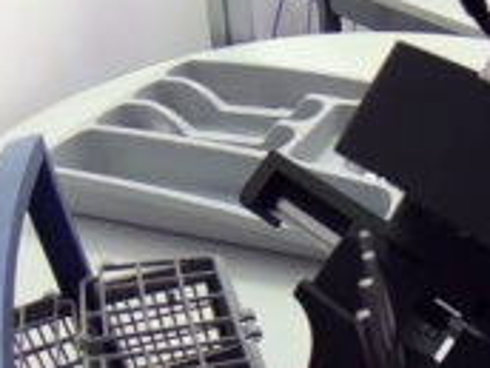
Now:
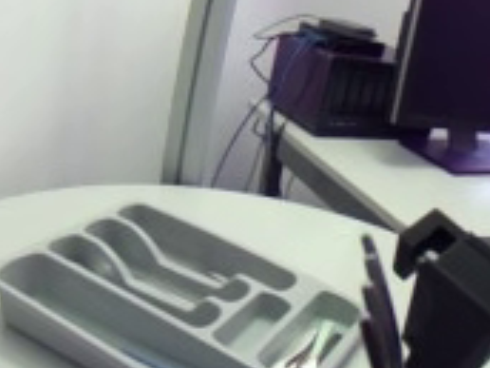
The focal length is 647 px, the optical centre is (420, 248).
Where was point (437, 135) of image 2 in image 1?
out of view
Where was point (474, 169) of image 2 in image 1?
out of view
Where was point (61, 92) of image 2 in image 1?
out of view
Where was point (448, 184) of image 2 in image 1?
out of view
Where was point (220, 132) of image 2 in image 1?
out of view
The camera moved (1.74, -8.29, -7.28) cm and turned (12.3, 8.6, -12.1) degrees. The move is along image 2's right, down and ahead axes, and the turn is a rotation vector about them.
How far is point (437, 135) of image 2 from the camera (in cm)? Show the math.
Match in image 1: out of view, so can't triangulate
Estimated depth ≈ 171.7 cm
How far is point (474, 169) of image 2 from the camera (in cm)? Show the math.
Match in image 1: out of view, so can't triangulate
Estimated depth ≈ 152.1 cm
